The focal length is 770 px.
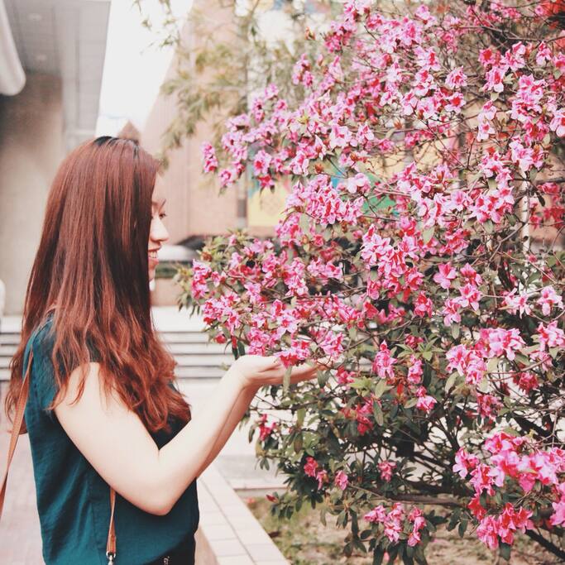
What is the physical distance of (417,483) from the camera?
3.20 meters

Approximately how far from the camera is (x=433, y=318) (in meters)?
2.62

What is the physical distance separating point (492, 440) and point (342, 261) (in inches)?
54.8

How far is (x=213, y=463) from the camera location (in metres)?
6.18

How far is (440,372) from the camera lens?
94.4 inches

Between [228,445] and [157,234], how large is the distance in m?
5.94

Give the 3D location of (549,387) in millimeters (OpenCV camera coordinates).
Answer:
(857, 337, 2484)

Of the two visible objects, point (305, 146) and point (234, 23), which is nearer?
point (305, 146)

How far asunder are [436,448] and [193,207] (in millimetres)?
26654

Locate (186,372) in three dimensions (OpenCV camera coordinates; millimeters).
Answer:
(-1531, 1439, 12359)

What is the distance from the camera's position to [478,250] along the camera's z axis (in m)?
2.40

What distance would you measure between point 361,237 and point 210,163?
0.88 metres

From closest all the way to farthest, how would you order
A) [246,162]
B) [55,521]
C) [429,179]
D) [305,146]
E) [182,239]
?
1. [55,521]
2. [429,179]
3. [305,146]
4. [246,162]
5. [182,239]

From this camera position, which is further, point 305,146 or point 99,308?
point 305,146

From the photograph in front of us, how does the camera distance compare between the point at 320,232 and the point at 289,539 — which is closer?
the point at 320,232

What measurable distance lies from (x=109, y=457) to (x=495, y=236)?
1.48m

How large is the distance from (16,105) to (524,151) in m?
16.8

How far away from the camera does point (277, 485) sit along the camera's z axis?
543 centimetres

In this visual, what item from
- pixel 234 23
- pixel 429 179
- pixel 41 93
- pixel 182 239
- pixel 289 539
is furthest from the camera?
pixel 182 239

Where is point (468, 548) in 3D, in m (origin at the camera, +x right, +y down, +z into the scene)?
(1.03, 1.47, 4.29)

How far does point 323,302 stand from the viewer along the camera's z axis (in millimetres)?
2627

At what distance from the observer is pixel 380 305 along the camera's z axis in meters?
2.90

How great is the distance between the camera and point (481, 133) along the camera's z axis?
2.28 meters
